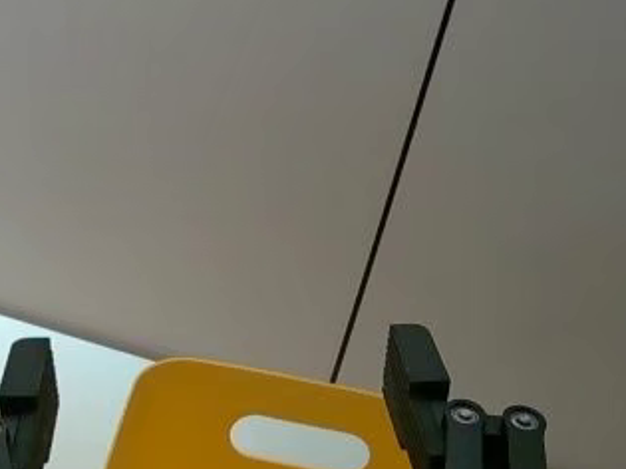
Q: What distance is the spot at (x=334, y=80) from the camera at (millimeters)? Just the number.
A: 494
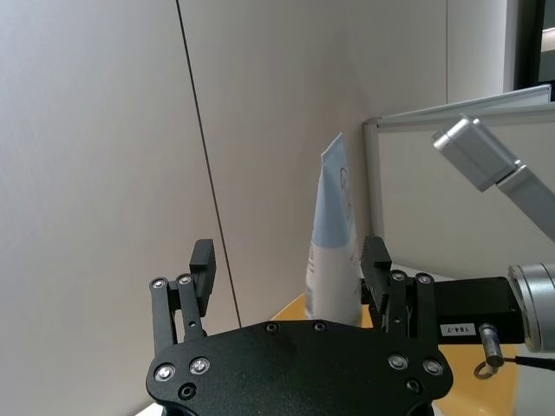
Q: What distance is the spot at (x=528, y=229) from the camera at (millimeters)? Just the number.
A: 662
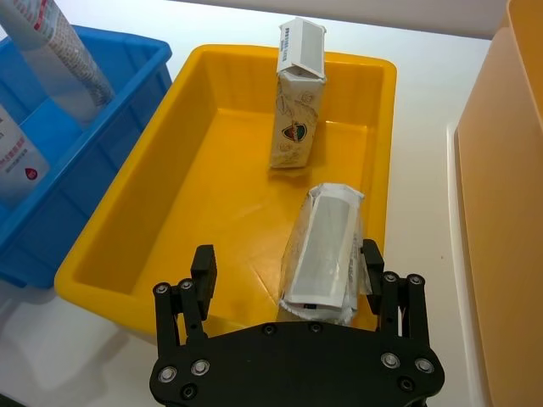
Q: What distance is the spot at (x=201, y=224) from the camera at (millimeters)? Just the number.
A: 277
